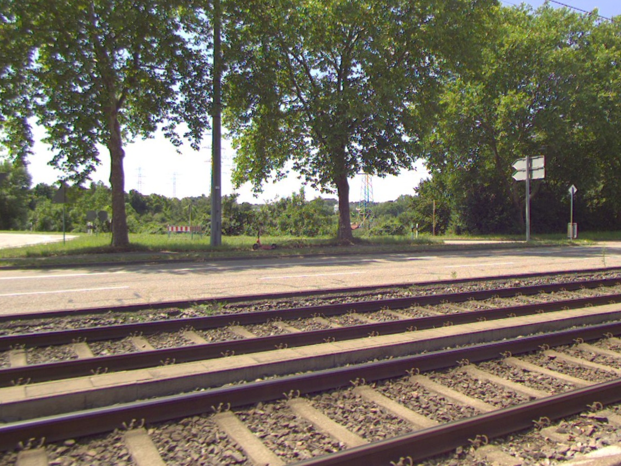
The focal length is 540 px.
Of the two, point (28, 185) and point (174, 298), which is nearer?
point (174, 298)

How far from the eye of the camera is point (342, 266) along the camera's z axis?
14.9 meters

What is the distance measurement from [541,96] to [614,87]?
4.70 m

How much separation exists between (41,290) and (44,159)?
11786 mm

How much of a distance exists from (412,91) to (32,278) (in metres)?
21.9

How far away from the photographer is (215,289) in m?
10.2

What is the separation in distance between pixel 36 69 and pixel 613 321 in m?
22.3

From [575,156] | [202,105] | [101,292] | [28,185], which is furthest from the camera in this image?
[28,185]

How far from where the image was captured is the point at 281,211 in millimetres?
51159

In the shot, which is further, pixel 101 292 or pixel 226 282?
pixel 226 282

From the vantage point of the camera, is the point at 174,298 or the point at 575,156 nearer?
the point at 174,298

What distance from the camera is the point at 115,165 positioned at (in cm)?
2193

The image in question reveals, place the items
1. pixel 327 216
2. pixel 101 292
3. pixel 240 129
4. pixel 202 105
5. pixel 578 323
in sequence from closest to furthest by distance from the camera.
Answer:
pixel 578 323 → pixel 101 292 → pixel 202 105 → pixel 240 129 → pixel 327 216

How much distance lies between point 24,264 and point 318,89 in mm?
13977

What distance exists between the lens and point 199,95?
22925 mm

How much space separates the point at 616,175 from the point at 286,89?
1176 inches

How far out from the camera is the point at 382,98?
22655 millimetres

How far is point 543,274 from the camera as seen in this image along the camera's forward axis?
485 inches

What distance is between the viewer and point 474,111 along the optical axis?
4023 cm

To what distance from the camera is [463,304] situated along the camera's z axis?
30.6 ft

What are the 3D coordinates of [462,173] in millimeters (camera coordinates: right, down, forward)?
(12839, -4796, 44826)

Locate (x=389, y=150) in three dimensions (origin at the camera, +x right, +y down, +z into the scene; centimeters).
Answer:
(399, -397, 2670)

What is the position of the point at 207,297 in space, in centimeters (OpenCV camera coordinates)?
(-160, 96, 856)
